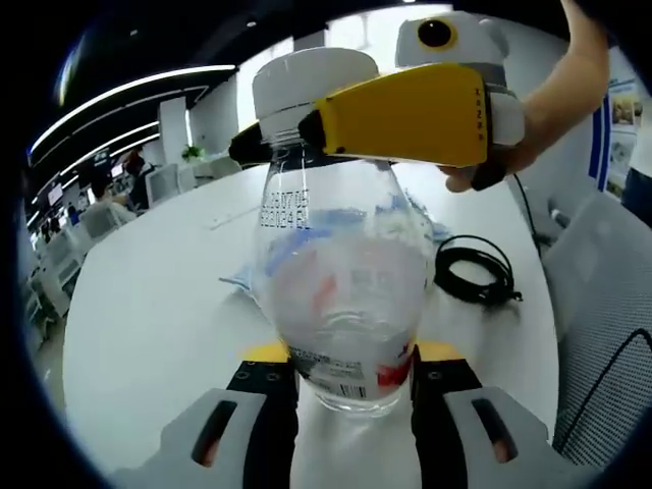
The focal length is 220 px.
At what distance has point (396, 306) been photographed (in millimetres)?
64

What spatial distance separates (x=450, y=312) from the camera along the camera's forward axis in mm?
193

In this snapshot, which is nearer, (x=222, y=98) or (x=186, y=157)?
(x=186, y=157)

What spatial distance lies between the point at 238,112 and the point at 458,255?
474.8 centimetres

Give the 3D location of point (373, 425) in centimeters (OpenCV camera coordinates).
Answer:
(1.8, 11.8, 11.1)

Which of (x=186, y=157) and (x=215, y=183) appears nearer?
(x=215, y=183)

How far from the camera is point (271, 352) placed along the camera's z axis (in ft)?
0.30

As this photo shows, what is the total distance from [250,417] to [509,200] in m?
0.72

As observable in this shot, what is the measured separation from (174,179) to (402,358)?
238.7cm

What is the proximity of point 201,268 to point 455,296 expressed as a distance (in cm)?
34.1

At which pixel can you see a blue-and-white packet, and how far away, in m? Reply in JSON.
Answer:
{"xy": [245, 275], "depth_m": 0.234}

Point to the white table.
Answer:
[153, 316]

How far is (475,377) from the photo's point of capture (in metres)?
0.07

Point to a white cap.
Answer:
(306, 82)

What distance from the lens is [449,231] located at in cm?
32.2

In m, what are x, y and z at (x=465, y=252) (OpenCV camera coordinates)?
(0.163, 0.001, 0.267)

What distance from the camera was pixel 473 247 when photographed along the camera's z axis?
29.1 centimetres

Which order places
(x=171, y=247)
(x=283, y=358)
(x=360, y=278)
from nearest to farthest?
(x=360, y=278) < (x=283, y=358) < (x=171, y=247)

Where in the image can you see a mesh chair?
(601,357)

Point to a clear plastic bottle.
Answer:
(341, 275)

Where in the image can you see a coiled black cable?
(474, 270)

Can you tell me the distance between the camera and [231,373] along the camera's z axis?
143mm

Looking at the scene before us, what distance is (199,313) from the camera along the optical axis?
19.8 centimetres
